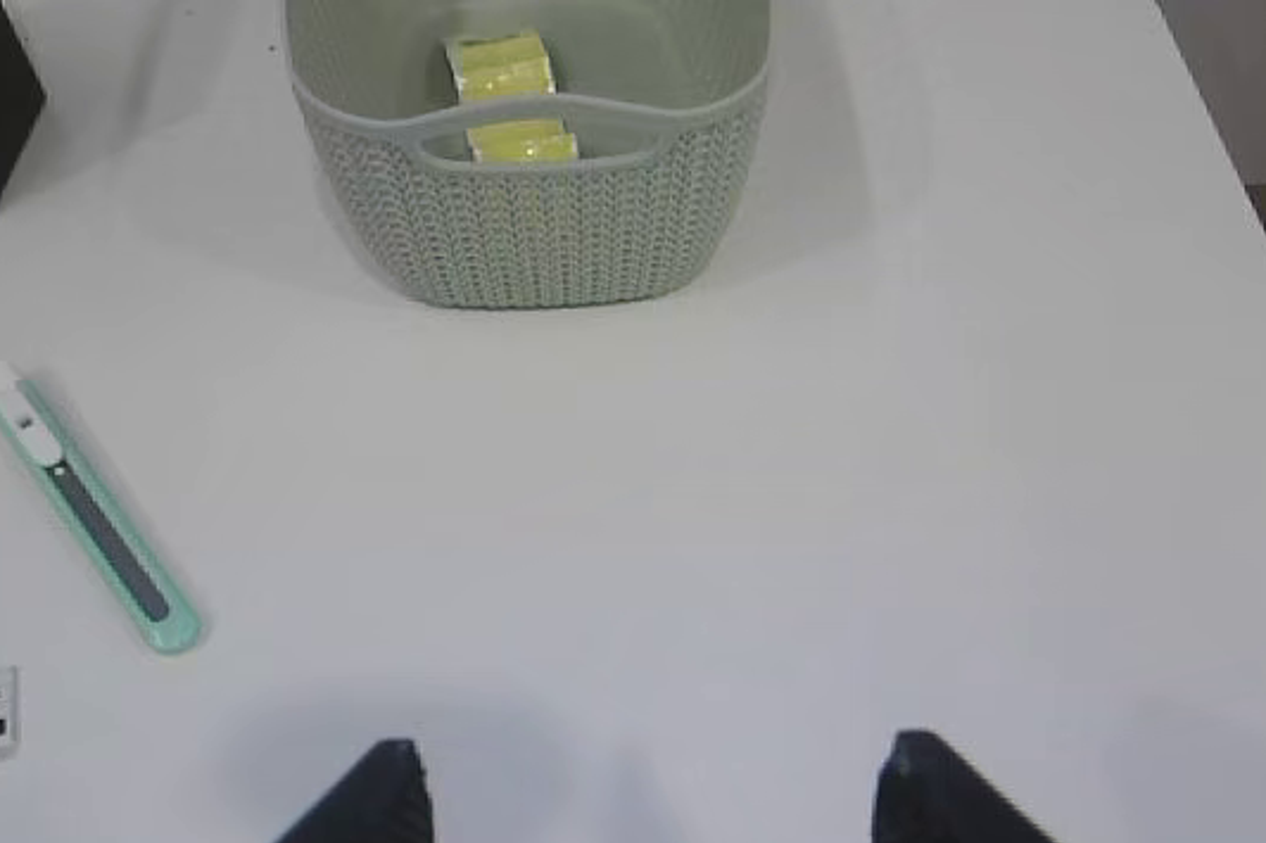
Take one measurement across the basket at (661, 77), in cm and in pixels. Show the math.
Actual size ≈ 13.4 cm
Edges: (319, 154), (751, 154)
Size in the image = 751 - 319 = 432 px
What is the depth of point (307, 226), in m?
0.440
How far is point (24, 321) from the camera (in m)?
0.411
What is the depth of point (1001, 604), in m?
0.360
